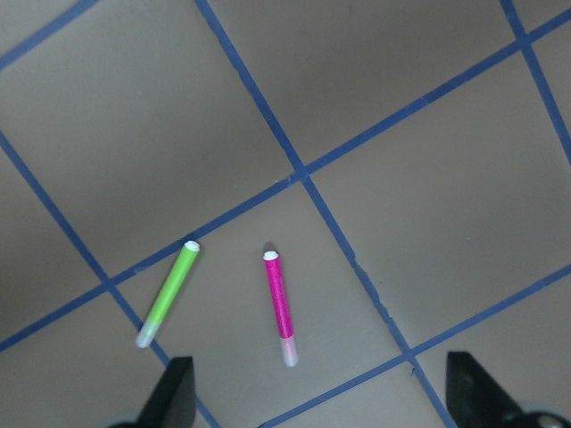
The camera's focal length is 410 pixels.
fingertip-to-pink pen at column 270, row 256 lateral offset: 1in to the left
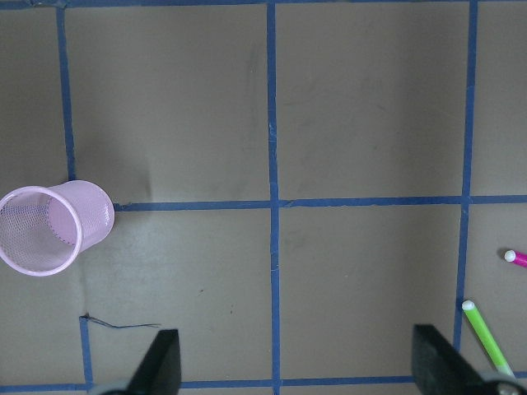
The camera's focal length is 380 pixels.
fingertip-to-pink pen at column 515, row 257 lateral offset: 12in to the right
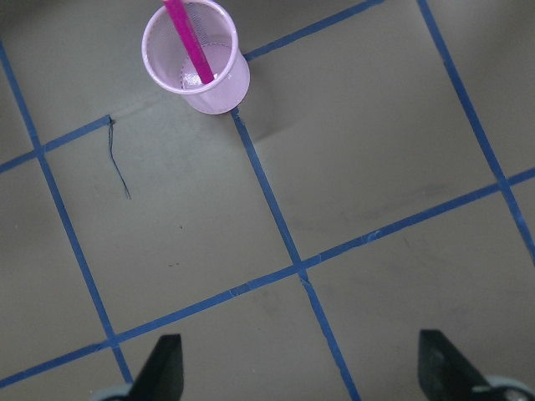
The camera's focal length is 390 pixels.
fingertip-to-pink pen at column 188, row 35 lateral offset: 3in to the left
